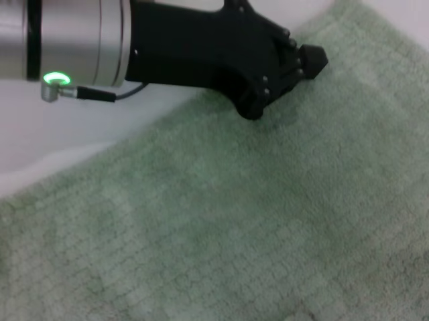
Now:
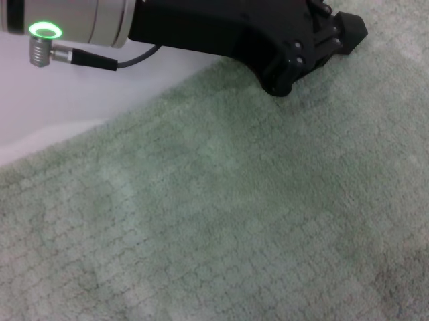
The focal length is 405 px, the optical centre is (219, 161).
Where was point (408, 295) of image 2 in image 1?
[365, 287]
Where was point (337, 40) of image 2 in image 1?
[300, 70]
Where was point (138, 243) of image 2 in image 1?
[137, 252]
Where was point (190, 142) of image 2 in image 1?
[179, 163]
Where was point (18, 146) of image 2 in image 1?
[31, 172]
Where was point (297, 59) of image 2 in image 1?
[265, 90]
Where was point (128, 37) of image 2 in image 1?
[124, 78]
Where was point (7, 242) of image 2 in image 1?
[24, 255]
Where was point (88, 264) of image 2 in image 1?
[94, 271]
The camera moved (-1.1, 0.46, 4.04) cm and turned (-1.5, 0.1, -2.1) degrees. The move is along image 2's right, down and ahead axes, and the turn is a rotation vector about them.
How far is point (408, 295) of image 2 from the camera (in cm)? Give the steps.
Match in image 1: (365, 287)
Lens distortion: small
Without the rotation = (365, 287) rotated by (1.5, -0.1, 2.1) degrees = (359, 281)
Disparity in x = 359 - 408 = -49 px
Pixels from centre = 359 - 219 = 140 px
Depth = (focal length * move right - pixels from centre * move ahead) / disparity = (405 * (-1.1) - 140 * 4.04) / (-49) = (-445.5 - 565.6) / (-49) = -1011.1 / (-49) = 20.6 cm
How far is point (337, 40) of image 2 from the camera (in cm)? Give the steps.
Match in image 1: (300, 70)
Lens distortion: small
Without the rotation = (300, 70) rotated by (1.5, -0.1, 2.1) degrees = (303, 62)
Disparity in x = 303 - 337 = -34 px
Pixels from centre = 303 - 219 = 84 px
Depth = (focal length * move right - pixels from centre * move ahead) / disparity = (405 * (-1.1) - 84 * 4.04) / (-34) = (-445.5 - 339.36) / (-34) = -784.86 / (-34) = 23.1 cm
